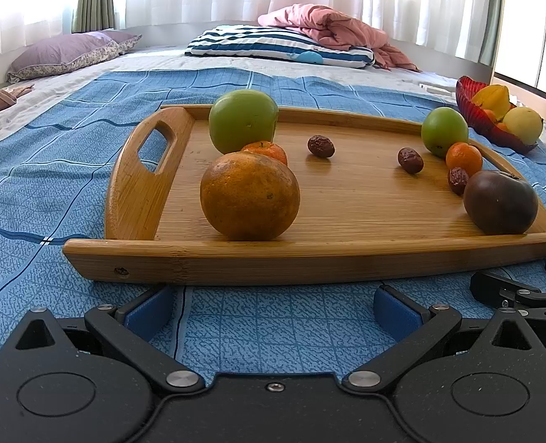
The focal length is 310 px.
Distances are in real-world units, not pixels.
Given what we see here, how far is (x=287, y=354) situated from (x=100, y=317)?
0.253 feet

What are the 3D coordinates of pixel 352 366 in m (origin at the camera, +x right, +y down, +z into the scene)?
(0.034, 0.062, 0.120)

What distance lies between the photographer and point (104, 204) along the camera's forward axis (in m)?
0.200

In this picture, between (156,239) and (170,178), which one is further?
(170,178)

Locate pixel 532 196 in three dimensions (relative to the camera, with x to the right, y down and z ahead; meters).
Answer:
(0.190, -0.017, 0.167)

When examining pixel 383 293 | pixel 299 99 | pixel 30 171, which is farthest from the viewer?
pixel 299 99

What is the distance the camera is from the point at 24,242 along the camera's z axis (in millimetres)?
158

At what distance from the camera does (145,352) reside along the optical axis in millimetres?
69

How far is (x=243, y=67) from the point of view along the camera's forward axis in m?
0.780

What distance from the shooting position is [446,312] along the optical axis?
84 millimetres

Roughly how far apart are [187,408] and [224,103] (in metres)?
0.220

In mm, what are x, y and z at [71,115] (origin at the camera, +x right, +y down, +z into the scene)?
(-286, -148, 353)

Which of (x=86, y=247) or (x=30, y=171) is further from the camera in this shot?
(x=30, y=171)

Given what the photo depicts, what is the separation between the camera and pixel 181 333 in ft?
0.417

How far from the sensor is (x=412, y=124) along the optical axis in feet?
1.198

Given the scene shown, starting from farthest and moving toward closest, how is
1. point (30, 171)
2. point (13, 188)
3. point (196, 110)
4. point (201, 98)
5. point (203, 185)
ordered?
point (201, 98) → point (196, 110) → point (30, 171) → point (13, 188) → point (203, 185)

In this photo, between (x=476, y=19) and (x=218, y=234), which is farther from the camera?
(x=476, y=19)

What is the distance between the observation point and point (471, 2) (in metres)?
1.198

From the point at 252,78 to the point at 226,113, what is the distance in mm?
360

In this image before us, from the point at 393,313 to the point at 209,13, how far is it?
5.504 ft

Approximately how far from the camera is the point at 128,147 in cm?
19.4

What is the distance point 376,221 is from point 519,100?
161.5 cm

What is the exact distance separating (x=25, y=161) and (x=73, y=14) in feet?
4.780
